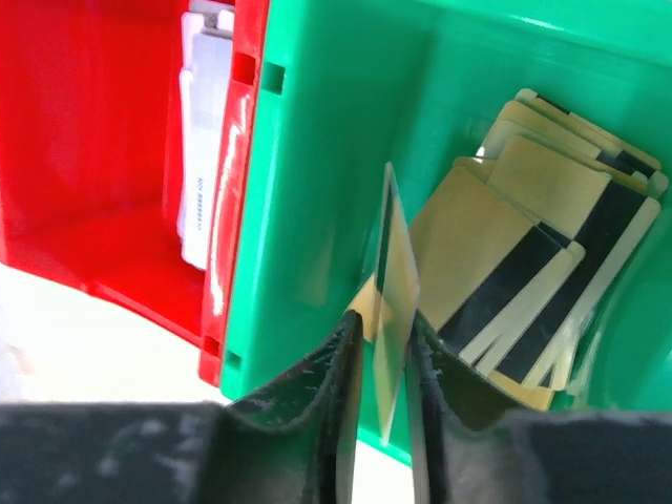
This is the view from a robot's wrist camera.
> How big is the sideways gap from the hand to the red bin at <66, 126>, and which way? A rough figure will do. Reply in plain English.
Compared with the fingertips, the red bin at <66, 126> sits off to the side by 5 inches left.
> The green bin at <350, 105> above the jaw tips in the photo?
Yep.
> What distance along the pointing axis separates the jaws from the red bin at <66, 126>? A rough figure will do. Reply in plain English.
To be level with the red bin at <66, 126>, the gripper must still advance 3 inches.
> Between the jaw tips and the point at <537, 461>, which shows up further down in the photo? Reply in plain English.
The point at <537, 461> is further down in the photo.
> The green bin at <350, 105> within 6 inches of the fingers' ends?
yep
